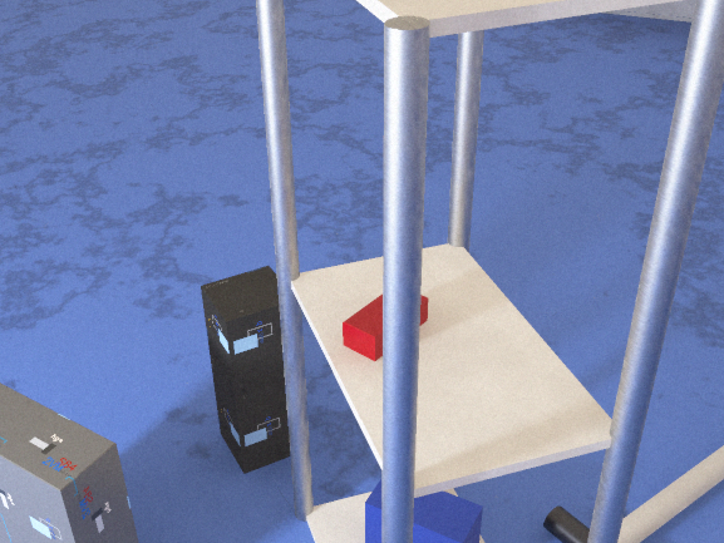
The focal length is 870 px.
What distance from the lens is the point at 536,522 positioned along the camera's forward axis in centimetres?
87.2

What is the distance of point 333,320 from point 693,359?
23.40 inches

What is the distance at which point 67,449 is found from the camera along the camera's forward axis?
669mm

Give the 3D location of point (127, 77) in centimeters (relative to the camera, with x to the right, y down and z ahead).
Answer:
(-52.4, -43.6, 191.2)

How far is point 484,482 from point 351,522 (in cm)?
15.1

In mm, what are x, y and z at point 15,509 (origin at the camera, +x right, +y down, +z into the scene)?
(-286, 198, 701)

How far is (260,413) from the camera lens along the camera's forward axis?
889mm

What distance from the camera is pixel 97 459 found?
661mm

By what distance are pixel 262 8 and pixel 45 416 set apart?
37.4 cm

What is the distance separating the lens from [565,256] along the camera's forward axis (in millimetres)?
1275

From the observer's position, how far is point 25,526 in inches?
27.80

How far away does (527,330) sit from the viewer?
65.3 centimetres

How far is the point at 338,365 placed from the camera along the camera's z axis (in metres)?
0.620

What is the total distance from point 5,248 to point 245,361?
2.130 ft

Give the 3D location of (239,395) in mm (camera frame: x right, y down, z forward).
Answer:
(-123, 124, 863)

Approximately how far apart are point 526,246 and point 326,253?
0.292m

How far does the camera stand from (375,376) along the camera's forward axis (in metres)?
0.610
